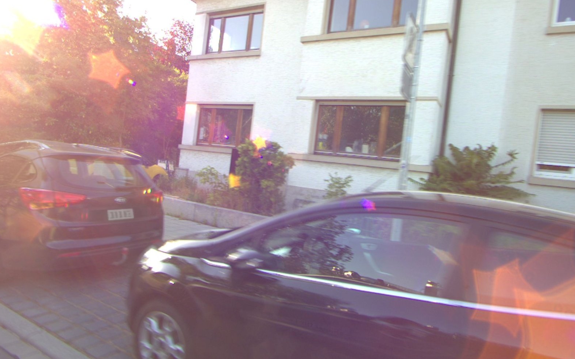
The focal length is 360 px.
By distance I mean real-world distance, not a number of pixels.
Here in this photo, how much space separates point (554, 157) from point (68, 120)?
1659cm

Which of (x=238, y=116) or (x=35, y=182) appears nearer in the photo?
(x=35, y=182)

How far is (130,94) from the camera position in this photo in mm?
14907

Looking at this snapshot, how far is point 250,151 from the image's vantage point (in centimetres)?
773

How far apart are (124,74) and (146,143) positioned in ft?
15.3

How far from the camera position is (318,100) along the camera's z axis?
9289 mm

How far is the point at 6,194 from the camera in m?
3.60

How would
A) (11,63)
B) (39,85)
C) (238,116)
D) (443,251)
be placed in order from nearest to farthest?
(443,251) → (238,116) → (39,85) → (11,63)

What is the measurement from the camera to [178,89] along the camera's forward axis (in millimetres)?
17105

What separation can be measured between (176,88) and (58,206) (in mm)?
14356

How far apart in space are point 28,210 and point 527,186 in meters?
8.49

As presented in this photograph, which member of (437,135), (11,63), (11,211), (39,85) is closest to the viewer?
(11,211)

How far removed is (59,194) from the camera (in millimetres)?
3551

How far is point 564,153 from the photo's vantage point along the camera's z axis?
286 inches

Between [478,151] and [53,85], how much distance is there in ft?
49.0

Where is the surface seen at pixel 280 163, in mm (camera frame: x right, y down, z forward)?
(-139, -314, 7393)

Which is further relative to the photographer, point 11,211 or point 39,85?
point 39,85

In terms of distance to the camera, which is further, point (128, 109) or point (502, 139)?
point (128, 109)

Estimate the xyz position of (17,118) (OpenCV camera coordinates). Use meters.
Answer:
(-9.81, -2.12, 13.38)

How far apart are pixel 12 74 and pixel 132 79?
18.8 ft

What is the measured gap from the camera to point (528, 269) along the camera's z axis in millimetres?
2529

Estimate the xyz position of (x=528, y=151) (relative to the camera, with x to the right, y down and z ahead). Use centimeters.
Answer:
(508, -58, 746)

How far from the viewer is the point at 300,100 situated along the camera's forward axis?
9466 mm
